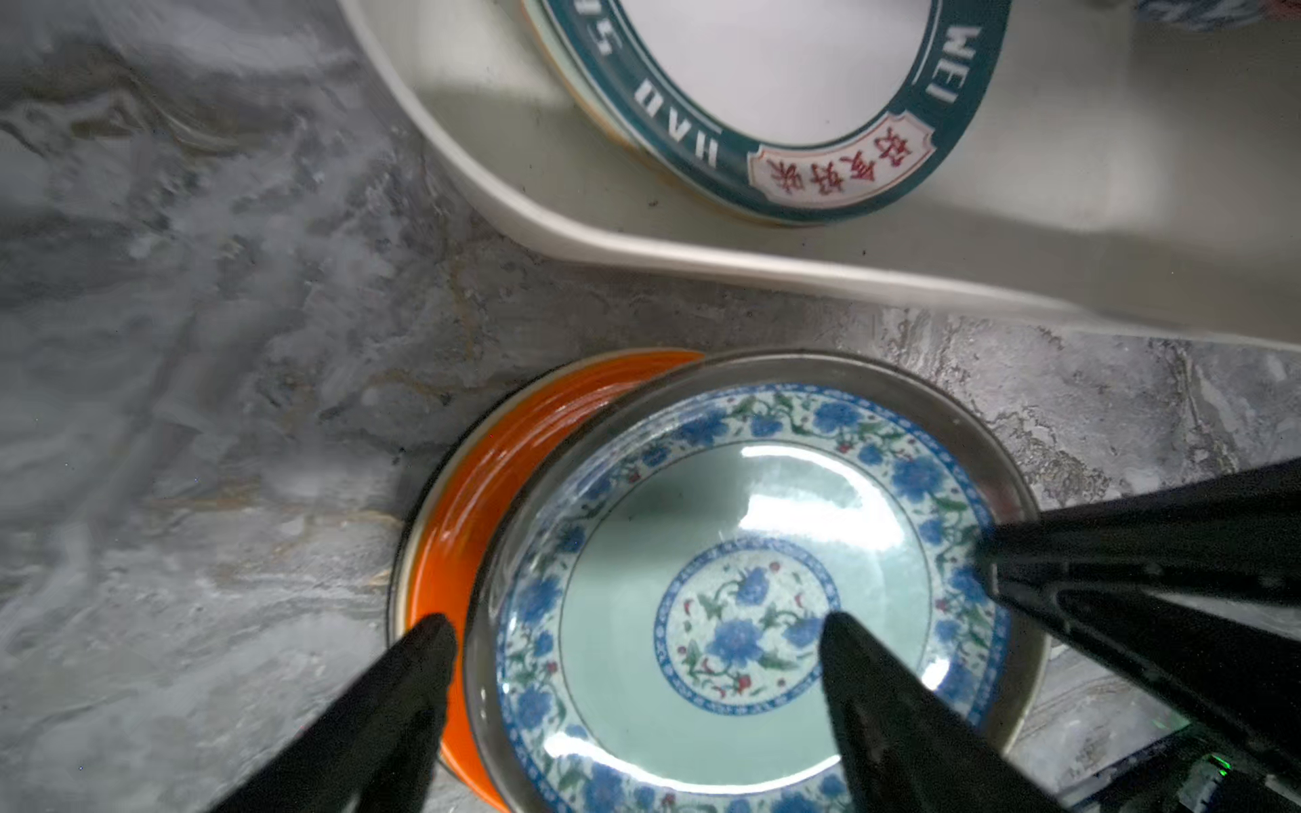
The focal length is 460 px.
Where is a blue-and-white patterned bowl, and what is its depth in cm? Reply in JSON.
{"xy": [779, 489], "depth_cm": 12.4}
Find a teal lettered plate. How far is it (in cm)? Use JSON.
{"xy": [801, 106], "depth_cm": 16.6}
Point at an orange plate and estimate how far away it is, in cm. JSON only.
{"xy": [517, 435], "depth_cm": 12.7}
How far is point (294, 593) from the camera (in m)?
0.139
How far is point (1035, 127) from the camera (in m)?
0.214
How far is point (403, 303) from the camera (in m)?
0.140
